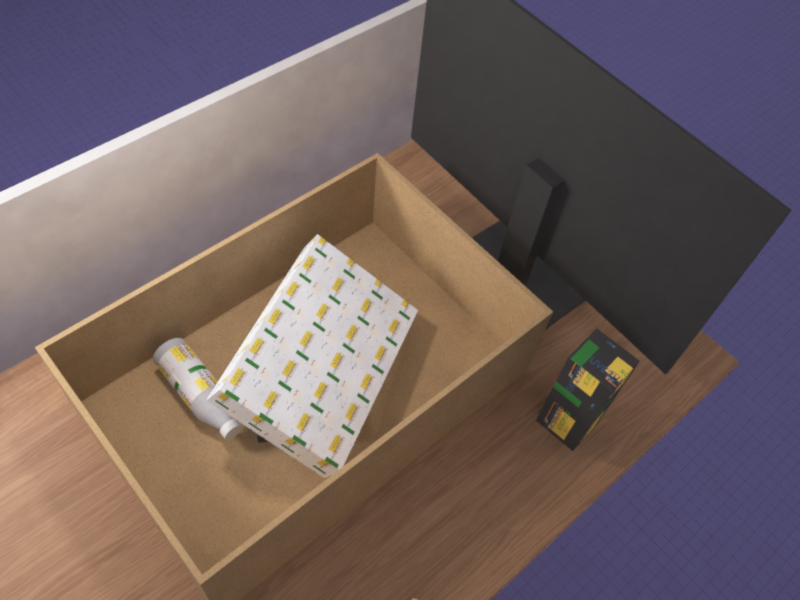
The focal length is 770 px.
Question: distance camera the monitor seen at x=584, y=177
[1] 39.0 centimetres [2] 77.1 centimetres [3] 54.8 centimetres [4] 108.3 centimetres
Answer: [4]

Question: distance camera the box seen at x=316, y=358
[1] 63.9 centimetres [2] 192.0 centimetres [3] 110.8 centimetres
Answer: [3]

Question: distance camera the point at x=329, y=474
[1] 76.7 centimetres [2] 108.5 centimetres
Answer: [2]

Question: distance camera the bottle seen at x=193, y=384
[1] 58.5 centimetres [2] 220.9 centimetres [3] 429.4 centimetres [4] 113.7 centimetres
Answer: [4]

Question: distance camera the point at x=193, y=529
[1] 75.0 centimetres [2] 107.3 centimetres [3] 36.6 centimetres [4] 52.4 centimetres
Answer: [2]

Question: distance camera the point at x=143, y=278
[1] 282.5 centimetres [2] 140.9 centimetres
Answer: [2]

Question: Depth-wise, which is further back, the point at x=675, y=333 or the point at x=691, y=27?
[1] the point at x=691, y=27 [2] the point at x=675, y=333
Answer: [1]

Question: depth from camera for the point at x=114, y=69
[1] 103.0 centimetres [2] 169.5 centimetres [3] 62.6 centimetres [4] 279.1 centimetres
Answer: [4]

